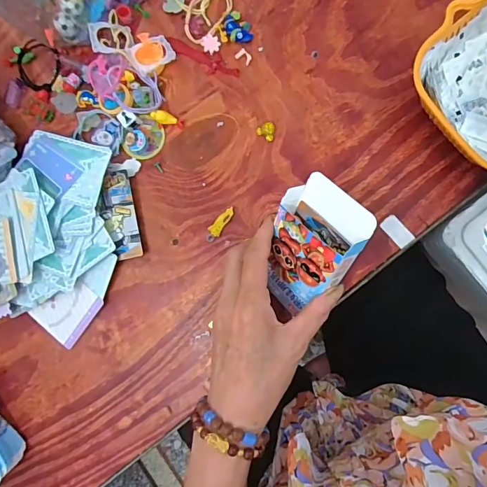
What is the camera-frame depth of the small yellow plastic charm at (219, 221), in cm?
38.8
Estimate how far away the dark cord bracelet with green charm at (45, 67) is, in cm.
40.9
